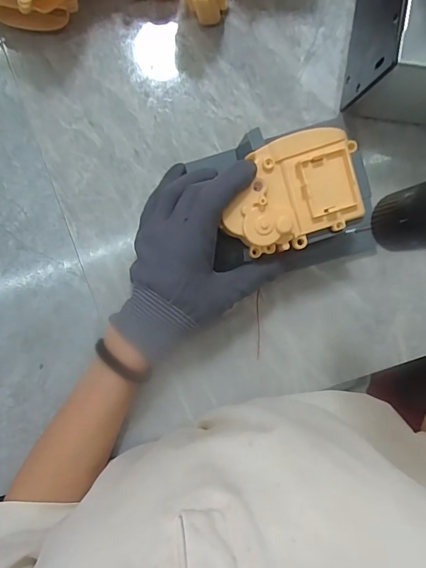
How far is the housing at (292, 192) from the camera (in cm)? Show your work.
Edges: (224, 211), (365, 210)
Real size ~ 9.9 cm
Apparent size = sqrt((365 - 224)**2 + (211 - 210)**2) = 141 px
Focal length ~ 400 px
Distance from the camera = focal length * real size / apparent size = 400 * 9.9 / 141 = 28.1 cm
